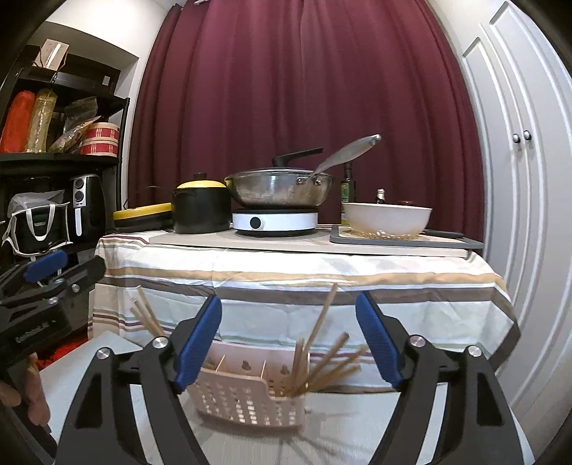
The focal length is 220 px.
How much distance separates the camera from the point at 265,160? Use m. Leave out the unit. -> 0.931
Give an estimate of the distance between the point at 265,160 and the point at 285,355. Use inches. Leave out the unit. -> 33.0
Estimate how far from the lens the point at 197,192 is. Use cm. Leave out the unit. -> 62.8
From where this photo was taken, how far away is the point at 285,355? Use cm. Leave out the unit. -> 28.3
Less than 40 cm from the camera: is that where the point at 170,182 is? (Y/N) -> N.
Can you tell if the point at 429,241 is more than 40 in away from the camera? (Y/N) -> N.
